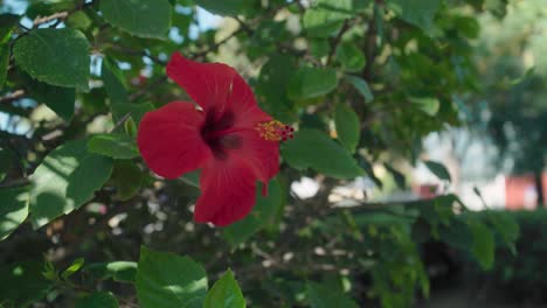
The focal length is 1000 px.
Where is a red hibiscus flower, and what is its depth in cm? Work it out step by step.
Pixel: (213, 139)
Edge pixels: (174, 54), (247, 214)
Size in the image = √((247 - 174)² + (214 - 54)²) = 176 px
Physical size ≈ 11.2 cm
Depth = focal length × physical size / size in the image = 1000 × 11.2 / 176 = 63.6 cm
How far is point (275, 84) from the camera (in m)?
0.798
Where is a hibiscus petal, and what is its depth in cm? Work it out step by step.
Pixel: (216, 90)
Edge pixels: (170, 61), (268, 120)
Size in the image = √((268 - 170)² + (120 - 61)²) = 114 px
Physical size ≈ 7.4 cm
Depth = focal length × physical size / size in the image = 1000 × 7.4 / 114 = 64.9 cm
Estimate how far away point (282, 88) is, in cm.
79.6
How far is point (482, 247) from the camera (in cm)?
89.6
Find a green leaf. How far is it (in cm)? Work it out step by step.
Pixel: (66, 181)
Edge pixels: (30, 215), (96, 154)
Size in the image = √((96 - 30)² + (215 - 154)²) = 90 px
Physical size ≈ 5.3 cm
Depth = focal length × physical size / size in the image = 1000 × 5.3 / 90 = 58.9 cm
